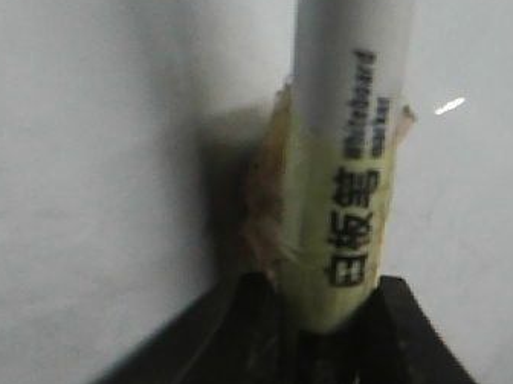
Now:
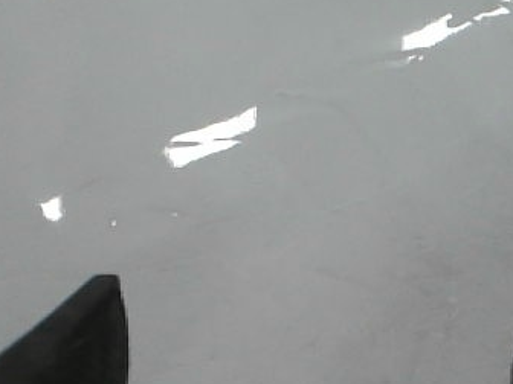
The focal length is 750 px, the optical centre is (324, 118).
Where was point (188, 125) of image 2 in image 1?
out of view
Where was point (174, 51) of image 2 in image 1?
out of view
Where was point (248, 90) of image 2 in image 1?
out of view
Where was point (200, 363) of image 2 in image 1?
out of view
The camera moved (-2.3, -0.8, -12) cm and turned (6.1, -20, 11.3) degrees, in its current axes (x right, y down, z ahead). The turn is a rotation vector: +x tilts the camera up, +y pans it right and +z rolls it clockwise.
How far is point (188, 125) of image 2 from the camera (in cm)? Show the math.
In image 1: out of view, so can't triangulate
Estimated depth ≈ 19.7 cm
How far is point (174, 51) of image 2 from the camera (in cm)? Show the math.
In image 1: out of view, so can't triangulate
Estimated depth ≈ 19.6 cm
